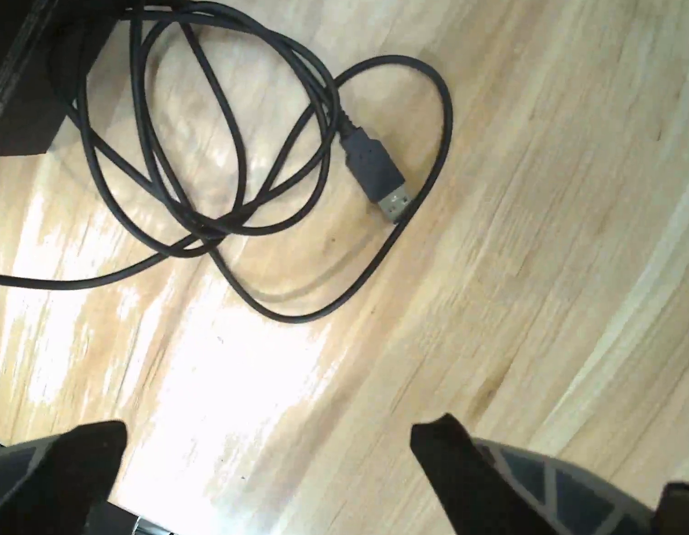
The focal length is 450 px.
Estimate the distance between the camera and point (18, 432). No need to be exact.
Answer: 192mm.
Estimate the camera's range to the loose coil @ (245, 147). No need to be exact.
Answer: 177mm.
What's the camera depth reading for the USB plug @ (378, 172)? No need to be exact.
Answer: 180mm.
From the USB plug @ (378, 172), how far is the loose coil @ (245, 147)? No need to be exact.
Answer: 53mm.
Camera-to-point (480, 231) range? No need to be exact.
Answer: 197mm.
Which is farther from the spot the photo was taken from, point (217, 235) or point (579, 238)?
Answer: Point (579, 238).
Can you tell how far point (379, 452) is from the camera? No need to be exact.
Answer: 218mm.
quick q: point (343, 515) under 100mm from the cam? True or false?
Answer: False.
